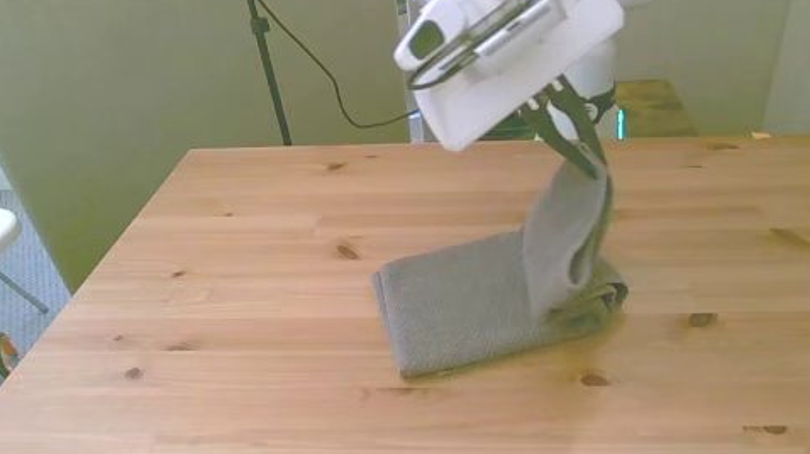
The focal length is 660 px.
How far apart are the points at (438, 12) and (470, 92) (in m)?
0.07
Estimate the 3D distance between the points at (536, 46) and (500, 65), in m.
0.04
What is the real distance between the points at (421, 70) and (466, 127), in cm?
6.5
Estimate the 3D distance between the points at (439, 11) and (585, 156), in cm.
18.9
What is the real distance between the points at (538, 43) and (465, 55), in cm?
6.6
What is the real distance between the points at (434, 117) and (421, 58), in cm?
5.3
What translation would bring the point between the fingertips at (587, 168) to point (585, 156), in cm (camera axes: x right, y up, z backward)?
-0.4, 1.1, 1.4
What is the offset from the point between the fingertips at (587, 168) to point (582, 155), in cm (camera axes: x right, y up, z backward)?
-0.7, 1.2, 1.3
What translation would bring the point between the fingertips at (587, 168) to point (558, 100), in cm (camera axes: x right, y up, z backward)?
-3.1, 6.1, 2.9
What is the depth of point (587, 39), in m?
0.59
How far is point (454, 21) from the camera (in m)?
0.55
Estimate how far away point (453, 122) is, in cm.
58.5
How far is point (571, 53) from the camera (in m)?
0.59
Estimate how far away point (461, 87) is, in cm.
58.0
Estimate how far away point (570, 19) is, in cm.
58.3
